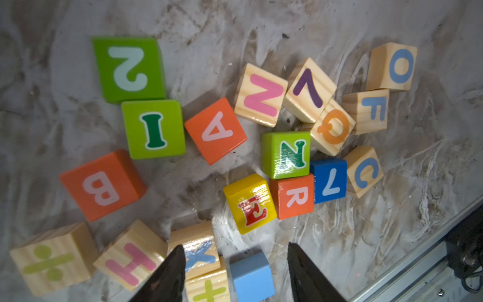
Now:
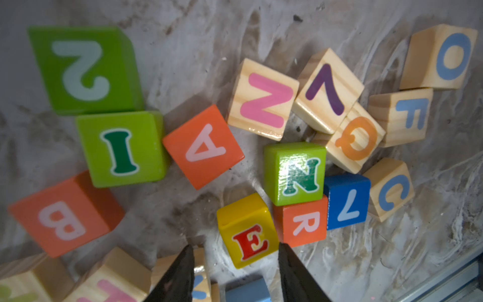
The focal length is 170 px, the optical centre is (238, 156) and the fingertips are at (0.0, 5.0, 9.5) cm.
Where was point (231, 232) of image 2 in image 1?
[236, 200]
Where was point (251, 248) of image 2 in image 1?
[253, 215]
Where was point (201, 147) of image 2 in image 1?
[213, 129]
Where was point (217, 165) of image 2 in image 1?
[226, 145]
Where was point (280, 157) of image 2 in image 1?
[274, 138]
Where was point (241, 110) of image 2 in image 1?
[244, 101]
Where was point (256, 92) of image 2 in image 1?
[256, 88]
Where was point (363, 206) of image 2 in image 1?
[342, 183]
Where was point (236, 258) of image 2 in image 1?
[241, 224]
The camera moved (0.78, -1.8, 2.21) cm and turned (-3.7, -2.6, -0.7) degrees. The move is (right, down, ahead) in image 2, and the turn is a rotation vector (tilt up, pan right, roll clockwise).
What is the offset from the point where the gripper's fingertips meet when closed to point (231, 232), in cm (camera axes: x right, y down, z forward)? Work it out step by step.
Match in image 1: (236, 200)
Lens distortion: small
Without the rotation = (236, 200) rotated by (3.7, 2.6, 0.7) degrees = (243, 188)
Shift in y = 188 − 232 = -44 px
Pixels from centre = 188 − 156 = 32 px
Depth = (focal length × move down − pixels from centre × move ahead) / shift = (170 × (-1.8) − 32 × 2.21) / (-44) = (-306 − 70.72) / (-44) = -376.72 / (-44) = 8.6 cm
Right of the camera ≈ -0.4 cm
Down from the camera ≈ 3.5 cm
From the fingertips = (right, down, depth) − fingertips = (-0.4, 3.5, 8.6) − (0.0, 5.0, 9.5) = (-0.4, -1.5, -0.9) cm
Would the fingertips close on that exact spot? maybe
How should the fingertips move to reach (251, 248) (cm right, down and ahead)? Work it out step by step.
Match in image 1: (253, 215)
Lens distortion: small
Without the rotation = (253, 215) rotated by (3.7, 2.6, 0.7) degrees = (260, 203)
Shift in y = 203 − 248 = -45 px
Pixels from centre = 203 − 156 = 47 px
Depth = (focal length × move down − pixels from centre × move ahead) / shift = (170 × (-1.8) − 47 × 2.21) / (-45) = (-306 − 103.87) / (-45) = -409.87 / (-45) = 9.1 cm
Right of the camera ≈ 0.7 cm
Down from the camera ≈ 4.6 cm
From the fingertips = (right, down, depth) − fingertips = (0.7, 4.6, 9.1) − (0.0, 5.0, 9.5) = (0.7, -0.4, -0.4) cm
Would the fingertips close on that exact spot? yes
